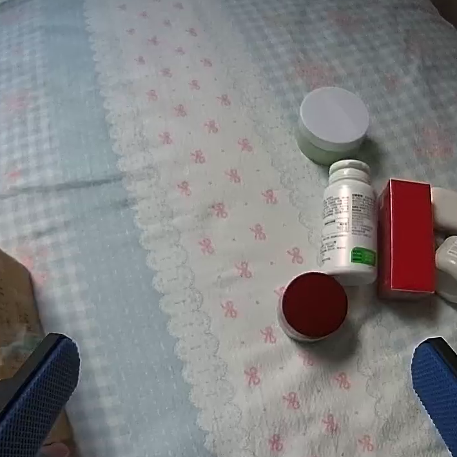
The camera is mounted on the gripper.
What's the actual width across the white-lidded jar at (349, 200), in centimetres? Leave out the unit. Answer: 4.6
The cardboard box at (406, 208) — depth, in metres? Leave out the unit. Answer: 0.335
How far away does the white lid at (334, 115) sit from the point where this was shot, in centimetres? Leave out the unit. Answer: 36.5
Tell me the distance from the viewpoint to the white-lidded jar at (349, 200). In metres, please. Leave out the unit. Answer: 0.328
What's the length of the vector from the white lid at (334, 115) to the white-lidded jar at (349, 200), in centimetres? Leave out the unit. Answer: 9.2
